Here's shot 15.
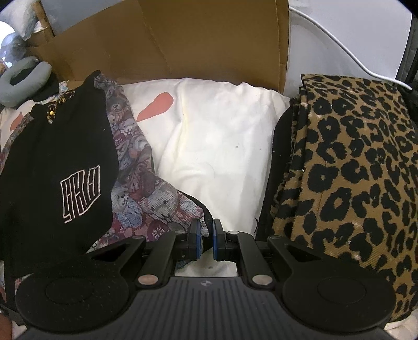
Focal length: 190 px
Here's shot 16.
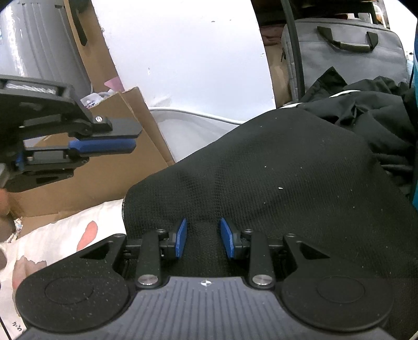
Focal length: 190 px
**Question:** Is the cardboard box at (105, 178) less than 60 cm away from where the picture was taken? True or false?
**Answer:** True

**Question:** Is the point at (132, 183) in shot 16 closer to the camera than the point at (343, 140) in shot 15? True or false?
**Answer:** False

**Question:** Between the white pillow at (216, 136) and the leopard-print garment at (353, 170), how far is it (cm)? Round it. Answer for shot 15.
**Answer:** 17 cm

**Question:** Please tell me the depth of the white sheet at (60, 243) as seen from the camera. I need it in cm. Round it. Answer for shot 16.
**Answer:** 32 cm

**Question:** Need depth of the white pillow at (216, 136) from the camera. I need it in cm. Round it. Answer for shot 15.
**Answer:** 25 cm

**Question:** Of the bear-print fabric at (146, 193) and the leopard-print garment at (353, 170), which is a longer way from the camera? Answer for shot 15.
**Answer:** The bear-print fabric

